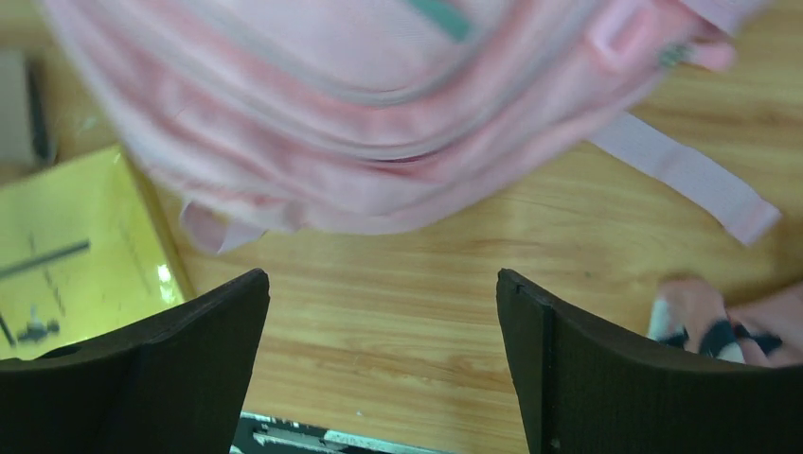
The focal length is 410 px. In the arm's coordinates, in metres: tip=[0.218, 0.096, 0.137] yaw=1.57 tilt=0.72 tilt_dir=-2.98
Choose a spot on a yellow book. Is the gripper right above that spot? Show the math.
Yellow book: at (90, 267)
Where the gripper would land: (413, 229)
Error right in the image ≈ -0.237 m
Error up in the image ≈ -0.035 m
Image right, in the arm's axes = (cos(yaw), sin(yaw)) = (cos(1.57), sin(1.57)) = (0.001, 1.000)
Image up, in the arm's axes = (-sin(yaw), cos(yaw)) = (-1.000, 0.001)
Move = error right × image right + error up × image up = -0.237 × (0.001, 1.000) + (-0.035) × (-1.000, 0.001) = (0.035, -0.237) m
New position = tip + move = (0.218, 0.096) + (0.035, -0.237) = (0.253, -0.141) m
Distance to move = √(0.035² + (-0.237)²) = 0.240 m
Lined up (within 0.02 m)? 0.240 ≥ 0.02, so no
